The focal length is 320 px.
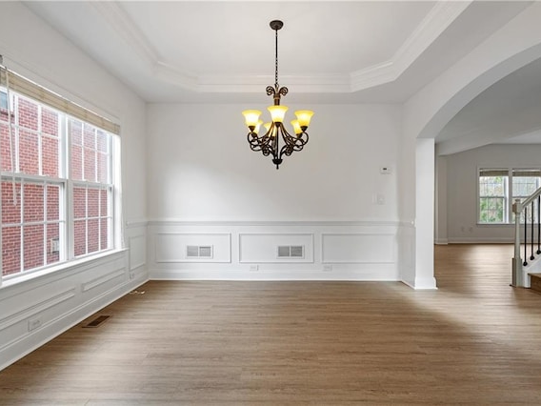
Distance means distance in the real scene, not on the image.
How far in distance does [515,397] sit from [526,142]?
379 inches

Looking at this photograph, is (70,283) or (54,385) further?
(70,283)

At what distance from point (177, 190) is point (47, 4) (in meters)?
2.82

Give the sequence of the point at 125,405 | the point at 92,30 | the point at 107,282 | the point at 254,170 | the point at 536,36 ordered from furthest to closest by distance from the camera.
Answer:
the point at 254,170
the point at 107,282
the point at 92,30
the point at 536,36
the point at 125,405

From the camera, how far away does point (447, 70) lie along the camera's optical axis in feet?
11.8

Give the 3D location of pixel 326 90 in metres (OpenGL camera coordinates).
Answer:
(0.77, 1.55, -4.43)

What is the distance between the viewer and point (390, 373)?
2.24 meters

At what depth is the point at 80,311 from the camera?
10.8 feet

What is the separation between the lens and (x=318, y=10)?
2.85m

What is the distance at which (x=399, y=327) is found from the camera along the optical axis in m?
3.06

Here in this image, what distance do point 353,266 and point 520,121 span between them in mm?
4220

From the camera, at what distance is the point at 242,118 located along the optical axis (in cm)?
496

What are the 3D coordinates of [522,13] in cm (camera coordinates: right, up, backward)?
(200, 150, -251)

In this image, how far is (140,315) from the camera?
3.44 meters

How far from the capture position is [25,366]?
2.40 m

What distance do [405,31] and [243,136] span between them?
2.60 meters

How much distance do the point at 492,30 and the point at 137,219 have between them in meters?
4.65

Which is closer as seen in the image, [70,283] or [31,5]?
[31,5]

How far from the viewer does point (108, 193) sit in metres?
4.07

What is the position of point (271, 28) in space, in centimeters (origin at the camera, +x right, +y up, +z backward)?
(2, 168, -311)

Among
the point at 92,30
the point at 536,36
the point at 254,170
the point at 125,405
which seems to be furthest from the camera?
the point at 254,170

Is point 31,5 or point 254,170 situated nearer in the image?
point 31,5

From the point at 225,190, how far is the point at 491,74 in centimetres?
359
